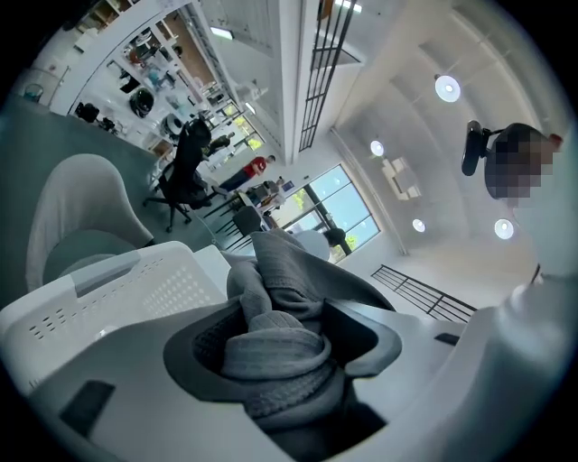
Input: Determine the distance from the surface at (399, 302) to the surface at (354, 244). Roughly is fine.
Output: In the real scene, the surface at (399, 302) and the surface at (354, 244) are separated by 2.5 m, point to point.
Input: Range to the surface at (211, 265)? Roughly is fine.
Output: By my estimate, the surface at (211, 265) is 0.6 m from the camera.
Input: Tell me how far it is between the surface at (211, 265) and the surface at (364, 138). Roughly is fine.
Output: A string stretched from the surface at (211, 265) to the surface at (364, 138) would measure 5.5 m.
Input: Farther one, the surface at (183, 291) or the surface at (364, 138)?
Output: When the surface at (183, 291) and the surface at (364, 138) are compared by camera distance, the farther is the surface at (364, 138).
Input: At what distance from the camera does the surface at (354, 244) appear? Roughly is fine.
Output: The surface at (354, 244) is at a depth of 4.8 m.
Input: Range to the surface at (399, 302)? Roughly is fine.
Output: From the viewpoint of this photo, the surface at (399, 302) is 3.1 m away.
